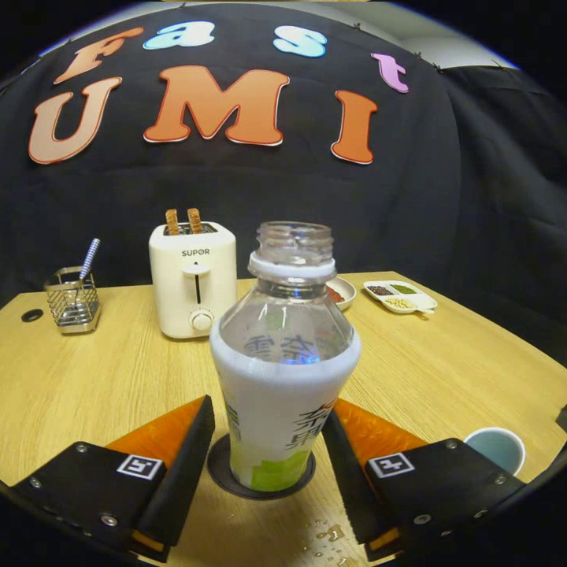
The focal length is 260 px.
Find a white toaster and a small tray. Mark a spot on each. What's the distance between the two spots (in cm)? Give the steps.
White toaster: pixel (193, 258), depth ~ 30.5 cm
Small tray: pixel (385, 290), depth ~ 58.9 cm
Offset across the image ~ 38.2 cm
Depth offset = 58.9 - 30.5 = 28.4 cm
Straight-line distance = sqrt(offset across the image**2 + depth offset**2) = sqrt(38.2**2 + 28.4**2) = 47.6 cm
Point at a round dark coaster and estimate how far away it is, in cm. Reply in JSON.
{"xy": [217, 463], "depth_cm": 16.7}
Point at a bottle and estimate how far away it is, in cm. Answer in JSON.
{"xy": [283, 339], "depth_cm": 8.6}
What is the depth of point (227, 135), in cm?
51.4
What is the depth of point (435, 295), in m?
0.596
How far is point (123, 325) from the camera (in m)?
0.359
